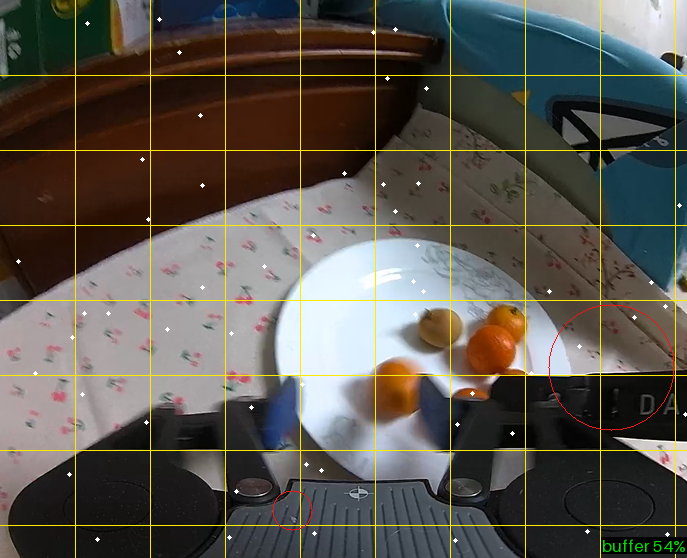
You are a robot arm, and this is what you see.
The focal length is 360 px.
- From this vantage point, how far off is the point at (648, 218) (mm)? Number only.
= 189
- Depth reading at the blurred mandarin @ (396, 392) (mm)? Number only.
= 177
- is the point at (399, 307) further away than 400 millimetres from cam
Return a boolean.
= false
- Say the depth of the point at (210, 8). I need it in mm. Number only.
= 370
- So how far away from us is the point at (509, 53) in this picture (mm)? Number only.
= 247
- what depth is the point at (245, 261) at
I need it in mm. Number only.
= 278
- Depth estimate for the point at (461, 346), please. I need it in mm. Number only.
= 235
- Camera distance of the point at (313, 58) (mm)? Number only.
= 265
